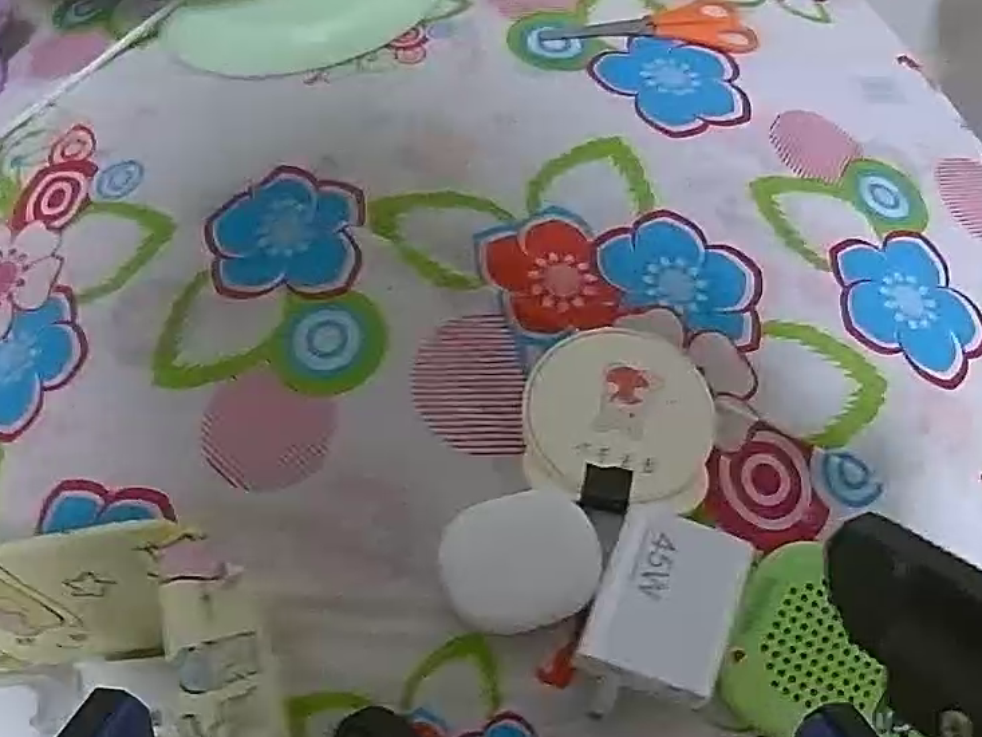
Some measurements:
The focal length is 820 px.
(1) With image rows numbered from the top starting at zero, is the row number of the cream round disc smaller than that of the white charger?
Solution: yes
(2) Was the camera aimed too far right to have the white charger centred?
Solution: no
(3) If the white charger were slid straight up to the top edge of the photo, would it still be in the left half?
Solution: no
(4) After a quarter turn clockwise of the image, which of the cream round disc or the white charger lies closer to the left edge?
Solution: the white charger
